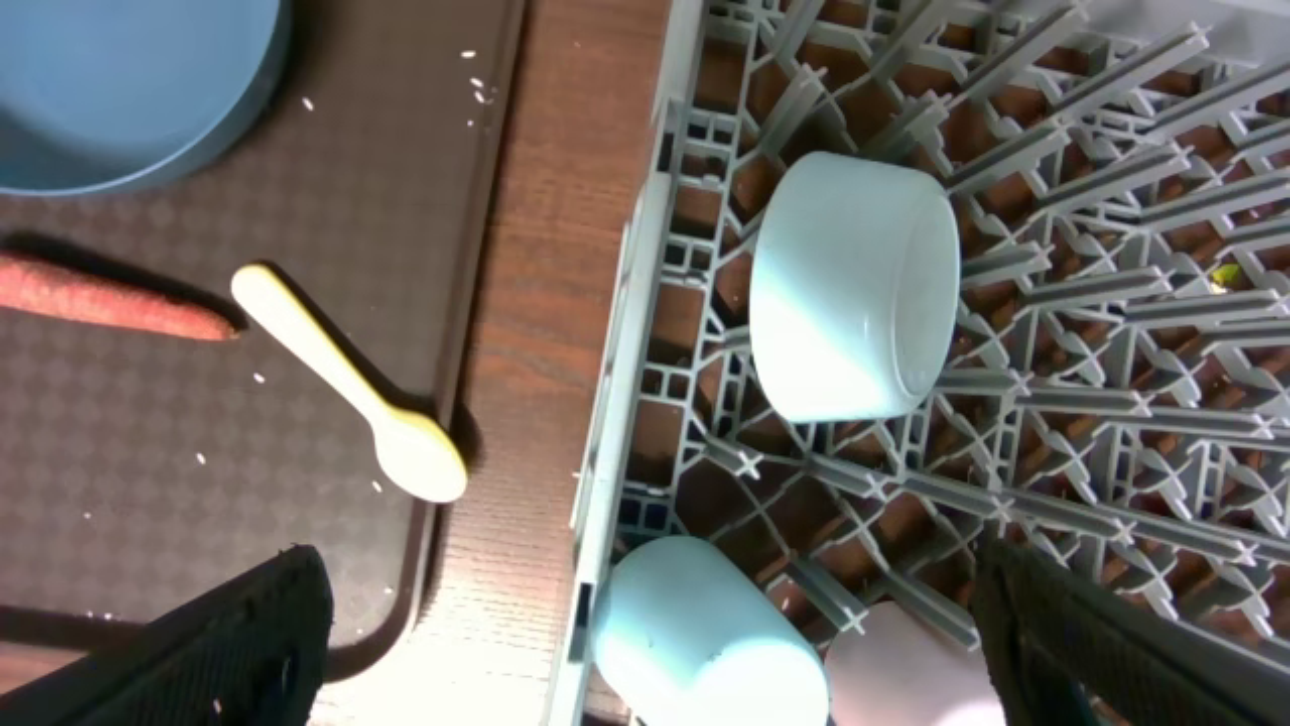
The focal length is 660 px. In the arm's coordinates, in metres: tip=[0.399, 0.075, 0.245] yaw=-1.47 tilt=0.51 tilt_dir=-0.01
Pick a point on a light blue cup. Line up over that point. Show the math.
Light blue cup: pixel (136, 77)
Going straight down, the gripper lands at: (616, 482)
Error right in the picture ≈ -0.247 m
Error up in the picture ≈ 0.197 m
Picture right, in the arm's axes = (cos(yaw), sin(yaw)) = (cos(-1.47), sin(-1.47)) = (0.101, -0.995)
Picture up, in the arm's axes = (-sin(yaw), cos(yaw)) = (0.995, 0.101)
Move = error right * picture right + error up * picture up = -0.247 * (0.101, -0.995) + 0.197 * (0.995, 0.101) = (0.171, 0.266) m
Target = tip + move = (0.399, 0.075) + (0.171, 0.266) = (0.570, 0.341) m
Length of the move = sqrt(0.171^2 + 0.266^2) = 0.316 m
Lined up before the move (within 0.02 m)? 0.316 >= 0.02, so no
